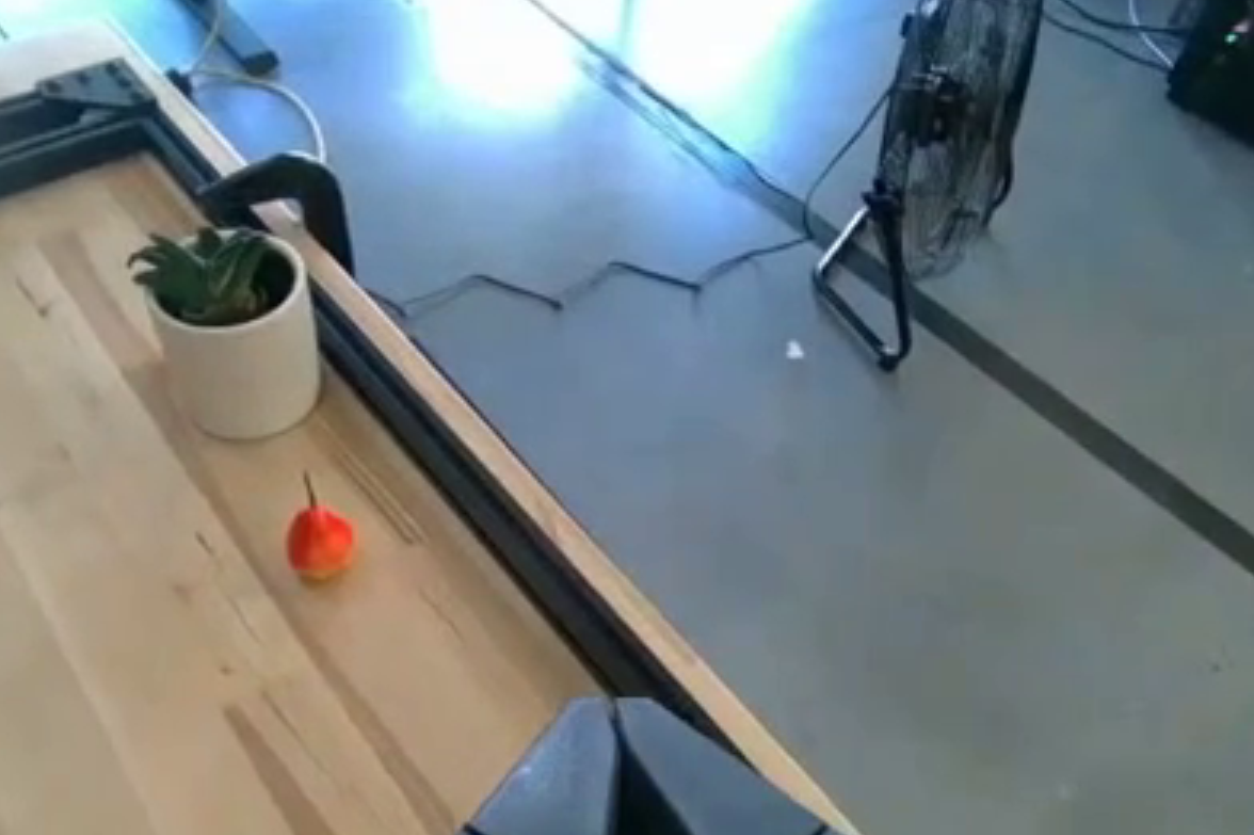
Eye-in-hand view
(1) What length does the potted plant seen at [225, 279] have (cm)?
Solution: 10.0 centimetres
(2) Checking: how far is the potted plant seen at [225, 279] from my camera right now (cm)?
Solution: 48.3 centimetres
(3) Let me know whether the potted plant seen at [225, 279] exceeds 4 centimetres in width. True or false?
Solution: true
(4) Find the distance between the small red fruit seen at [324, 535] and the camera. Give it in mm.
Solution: 463 millimetres
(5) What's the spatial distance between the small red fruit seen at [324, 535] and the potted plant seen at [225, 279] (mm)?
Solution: 132 millimetres
